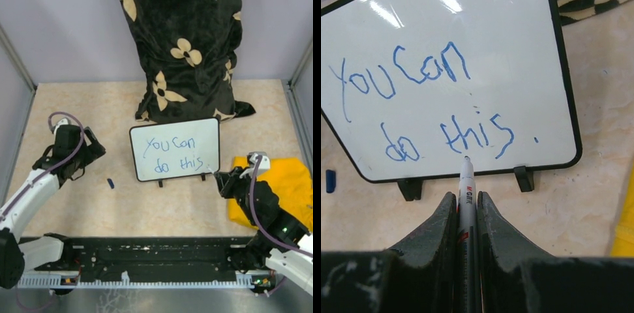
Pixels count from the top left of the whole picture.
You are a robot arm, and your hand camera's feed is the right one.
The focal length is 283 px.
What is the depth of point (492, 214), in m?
0.11
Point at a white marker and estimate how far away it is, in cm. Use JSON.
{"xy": [466, 189], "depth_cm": 13.9}
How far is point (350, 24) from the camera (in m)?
0.27
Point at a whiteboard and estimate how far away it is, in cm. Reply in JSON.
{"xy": [428, 77], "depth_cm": 27.5}
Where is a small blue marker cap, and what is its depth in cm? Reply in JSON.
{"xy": [330, 180], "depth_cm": 45.9}
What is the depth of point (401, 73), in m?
0.28
